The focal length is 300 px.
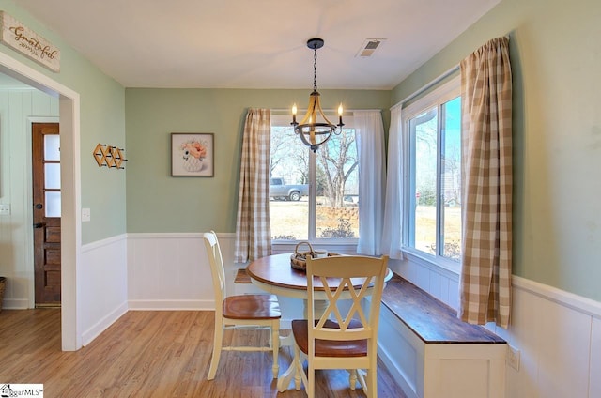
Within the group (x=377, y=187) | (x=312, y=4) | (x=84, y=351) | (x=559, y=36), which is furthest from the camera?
(x=377, y=187)

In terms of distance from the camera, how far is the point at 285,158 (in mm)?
3439

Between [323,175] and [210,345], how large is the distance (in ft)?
6.77

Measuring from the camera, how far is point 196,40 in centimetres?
231

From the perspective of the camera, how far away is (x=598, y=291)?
4.20 ft

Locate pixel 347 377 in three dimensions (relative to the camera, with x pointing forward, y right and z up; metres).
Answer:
(2.17, 0.35, -1.30)

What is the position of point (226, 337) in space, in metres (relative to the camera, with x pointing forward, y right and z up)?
(2.87, -0.71, -1.33)

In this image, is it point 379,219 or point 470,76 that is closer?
point 470,76

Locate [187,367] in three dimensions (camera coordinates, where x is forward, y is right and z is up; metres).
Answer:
(2.29, -0.87, -1.30)

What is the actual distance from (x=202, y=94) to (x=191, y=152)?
0.67 metres

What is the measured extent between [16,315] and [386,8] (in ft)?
14.9

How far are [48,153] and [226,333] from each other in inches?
112

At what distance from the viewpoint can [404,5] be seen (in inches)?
73.7

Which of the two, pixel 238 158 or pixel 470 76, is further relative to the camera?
pixel 238 158

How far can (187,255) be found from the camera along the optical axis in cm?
338

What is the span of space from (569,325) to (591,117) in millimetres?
956

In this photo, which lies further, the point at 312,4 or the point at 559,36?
the point at 312,4

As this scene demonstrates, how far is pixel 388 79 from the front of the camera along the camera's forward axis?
3.11 meters

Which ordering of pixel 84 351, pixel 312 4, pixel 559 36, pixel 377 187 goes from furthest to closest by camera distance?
1. pixel 377 187
2. pixel 84 351
3. pixel 312 4
4. pixel 559 36

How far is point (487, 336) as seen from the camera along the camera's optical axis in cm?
180

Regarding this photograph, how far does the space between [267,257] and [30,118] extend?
3116mm

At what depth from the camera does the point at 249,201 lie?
322 cm

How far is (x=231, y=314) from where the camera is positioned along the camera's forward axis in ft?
6.98
